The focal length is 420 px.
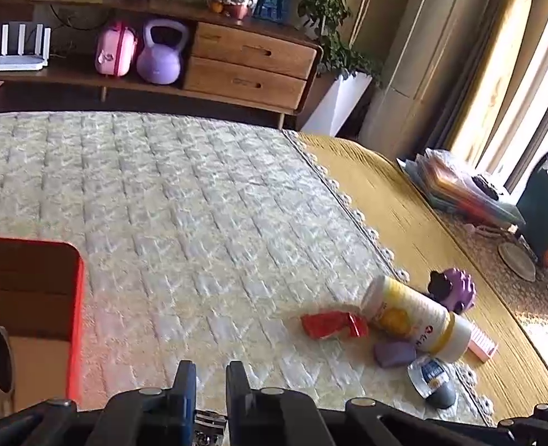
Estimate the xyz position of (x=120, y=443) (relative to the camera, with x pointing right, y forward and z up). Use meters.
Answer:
(-0.028, 0.067, -0.041)

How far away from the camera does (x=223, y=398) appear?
0.267m

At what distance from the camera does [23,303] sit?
0.259 m

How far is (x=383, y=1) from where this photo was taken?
1716 mm

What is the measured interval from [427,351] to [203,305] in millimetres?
209

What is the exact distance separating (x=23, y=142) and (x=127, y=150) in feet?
0.420

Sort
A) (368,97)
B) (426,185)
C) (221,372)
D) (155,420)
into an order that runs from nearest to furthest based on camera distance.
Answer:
(155,420) → (221,372) → (426,185) → (368,97)

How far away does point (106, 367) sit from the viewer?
25.4 centimetres

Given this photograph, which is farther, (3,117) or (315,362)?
(3,117)

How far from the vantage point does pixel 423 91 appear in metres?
1.769

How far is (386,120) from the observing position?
191.9 cm

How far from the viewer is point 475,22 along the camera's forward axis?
1587 millimetres

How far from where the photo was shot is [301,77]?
5.583ft

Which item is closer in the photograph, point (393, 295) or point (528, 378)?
point (393, 295)

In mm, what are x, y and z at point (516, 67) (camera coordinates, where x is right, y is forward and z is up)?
(1101, 1547, 710)

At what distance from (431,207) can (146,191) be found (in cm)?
45.6

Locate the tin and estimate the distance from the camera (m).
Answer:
[78,301], 0.214 m

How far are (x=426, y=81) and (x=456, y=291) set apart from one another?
62.86 inches
